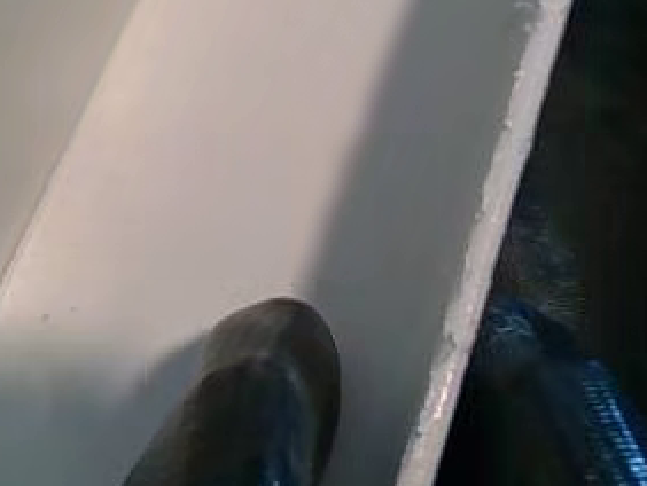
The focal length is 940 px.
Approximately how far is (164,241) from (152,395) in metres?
0.023

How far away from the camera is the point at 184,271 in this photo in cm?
12.0

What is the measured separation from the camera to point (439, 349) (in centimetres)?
8.1

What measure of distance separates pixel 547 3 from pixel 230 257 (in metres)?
0.049

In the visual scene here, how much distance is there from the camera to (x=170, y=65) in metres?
0.137

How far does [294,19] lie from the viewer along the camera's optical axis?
138mm

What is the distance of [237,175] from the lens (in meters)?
0.127

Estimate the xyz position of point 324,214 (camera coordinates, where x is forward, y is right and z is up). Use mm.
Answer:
(120, 0, 4)

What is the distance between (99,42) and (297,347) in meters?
0.066

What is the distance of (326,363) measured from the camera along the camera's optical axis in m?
0.099

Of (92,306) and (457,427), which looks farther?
(92,306)

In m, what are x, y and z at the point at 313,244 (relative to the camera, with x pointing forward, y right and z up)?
(0.118, -0.001, 0.000)

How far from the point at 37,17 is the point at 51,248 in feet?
0.100

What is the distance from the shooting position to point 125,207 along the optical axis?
128 millimetres

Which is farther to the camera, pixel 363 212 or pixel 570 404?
pixel 363 212

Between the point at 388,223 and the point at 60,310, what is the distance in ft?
0.144

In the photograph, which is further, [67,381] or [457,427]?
[67,381]

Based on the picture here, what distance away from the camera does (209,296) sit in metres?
0.116

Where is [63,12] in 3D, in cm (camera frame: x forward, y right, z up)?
(12.4, -3.5, 3.1)

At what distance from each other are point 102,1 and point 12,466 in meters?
0.065

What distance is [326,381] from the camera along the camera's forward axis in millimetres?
96
